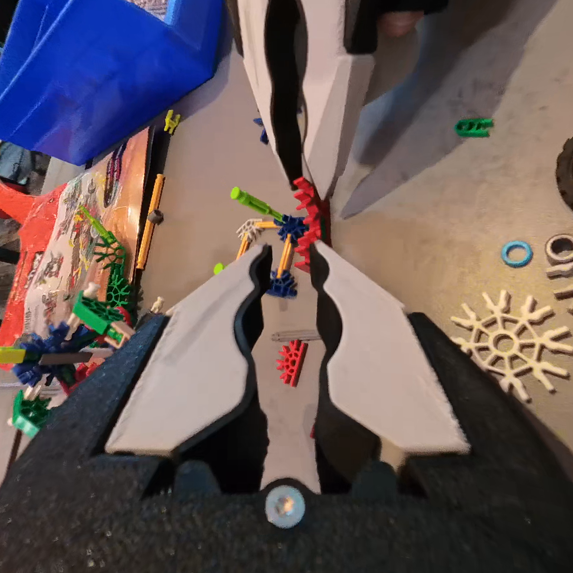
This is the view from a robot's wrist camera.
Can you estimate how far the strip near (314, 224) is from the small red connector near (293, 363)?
0.072 m.
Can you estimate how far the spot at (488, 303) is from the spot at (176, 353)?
0.109 m.
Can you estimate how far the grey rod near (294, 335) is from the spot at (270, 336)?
0.020 m.
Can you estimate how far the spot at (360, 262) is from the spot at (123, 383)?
0.123 m.
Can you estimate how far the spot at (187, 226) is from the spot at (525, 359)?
0.234 m.
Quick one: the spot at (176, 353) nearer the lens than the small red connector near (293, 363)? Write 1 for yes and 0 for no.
1
